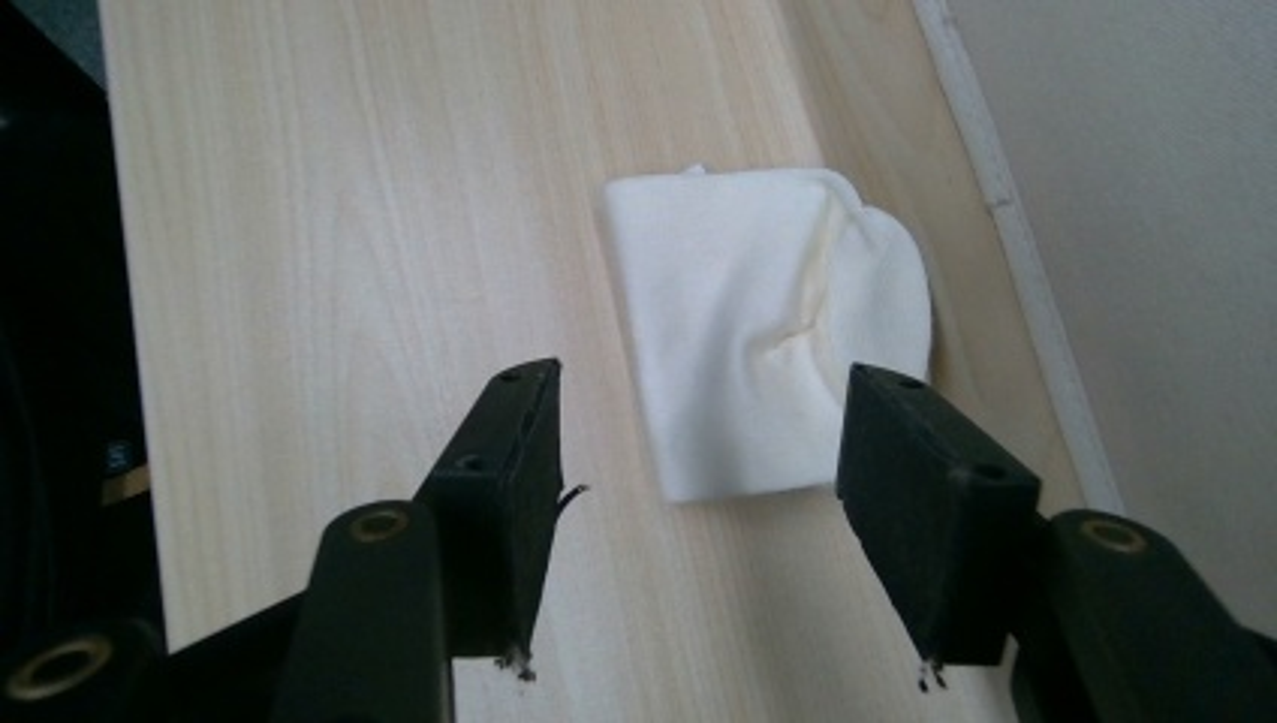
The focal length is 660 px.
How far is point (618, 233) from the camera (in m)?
0.19
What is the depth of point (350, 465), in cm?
18.2
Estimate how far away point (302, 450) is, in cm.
18.4
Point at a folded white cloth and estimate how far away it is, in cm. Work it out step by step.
Location: (766, 353)
Edges: (755, 172), (800, 485)
Span in pixels = sqrt((800 - 755)^2 + (485 - 172)^2) = 316 px
True span: about 8.7 cm
Depth = focal length * true span / span in pixels = 660 * 8.7 / 316 = 18.2 cm
